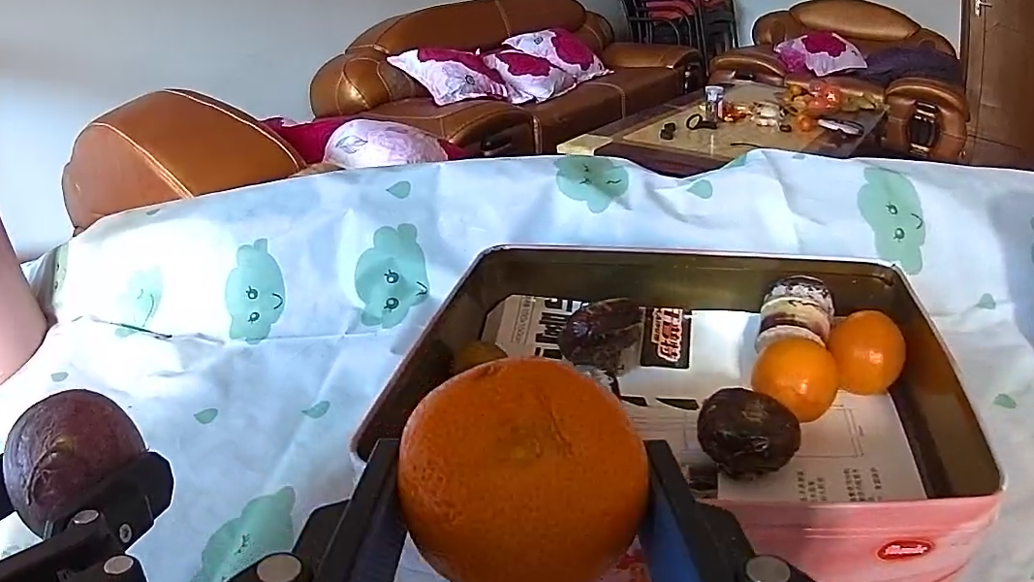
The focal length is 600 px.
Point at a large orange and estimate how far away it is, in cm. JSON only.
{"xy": [523, 475], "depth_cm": 9.5}
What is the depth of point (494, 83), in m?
2.41
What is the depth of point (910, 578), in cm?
13.3
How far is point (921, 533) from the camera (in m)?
0.13
